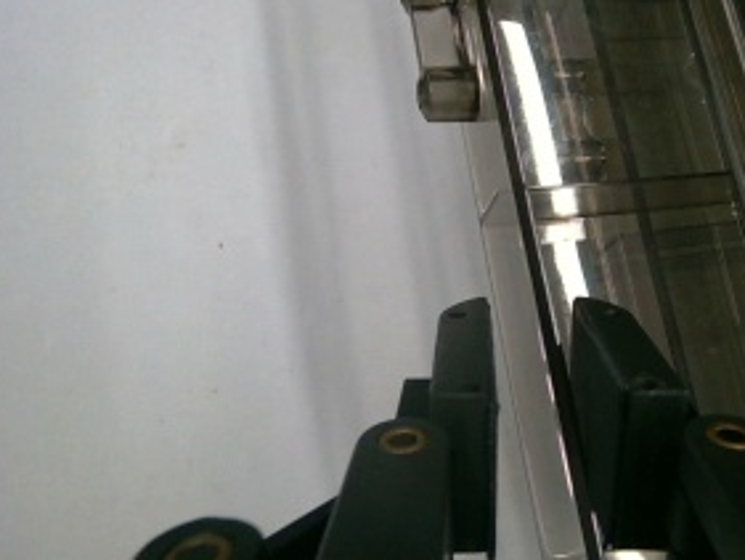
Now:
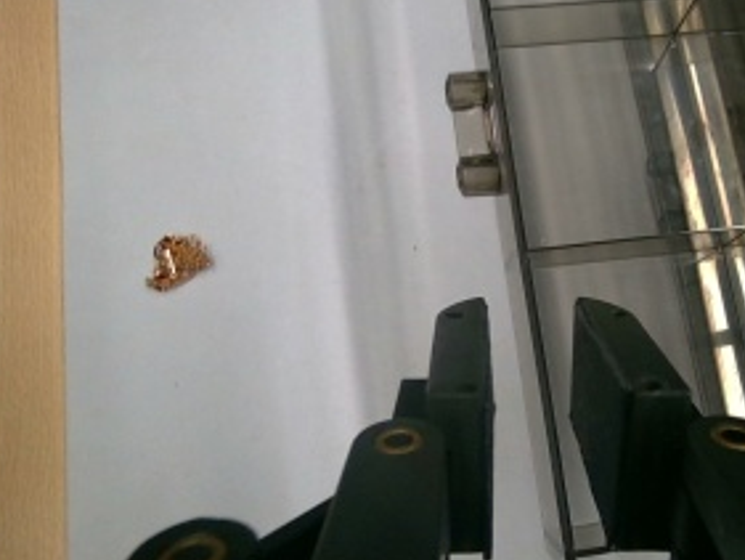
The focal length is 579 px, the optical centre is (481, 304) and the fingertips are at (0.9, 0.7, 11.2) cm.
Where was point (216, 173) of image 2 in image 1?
out of view
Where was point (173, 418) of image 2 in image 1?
out of view
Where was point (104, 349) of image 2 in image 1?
out of view
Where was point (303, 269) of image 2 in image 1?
[71, 275]
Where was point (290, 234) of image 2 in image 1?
[55, 232]
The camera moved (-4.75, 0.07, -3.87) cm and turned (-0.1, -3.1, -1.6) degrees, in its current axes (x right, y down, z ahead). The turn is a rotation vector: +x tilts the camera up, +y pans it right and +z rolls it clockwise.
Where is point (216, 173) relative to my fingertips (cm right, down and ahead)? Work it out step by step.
Match in image 1: out of view, so can't triangulate
Depth ≈ 22.2 cm
Right of the camera ≈ -10.3 cm
Down from the camera ≈ -5.1 cm
Offset = (right, down, depth) - fingertips = (-10.3, -5.1, 22.2) - (0.9, 0.7, 11.2) = (-11.2, -5.8, 11.0) cm
Between the fingers? no
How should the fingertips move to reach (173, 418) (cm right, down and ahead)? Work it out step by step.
Match in image 1: out of view, so can't triangulate
Depth ≈ 20.2 cm
Right of the camera = (x - centre x) * depth / focal length = (173 - 481) * 20.2 / 579 = -10.7 cm
Down from the camera = (y - centre y) * depth / focal length = (418 - 304) * 20.2 / 579 = 4.0 cm
Offset = (right, down, depth) - fingertips = (-10.7, 4.0, 20.2) - (0.9, 0.7, 11.2) = (-11.6, 3.3, 9.0) cm
Between the fingers? no
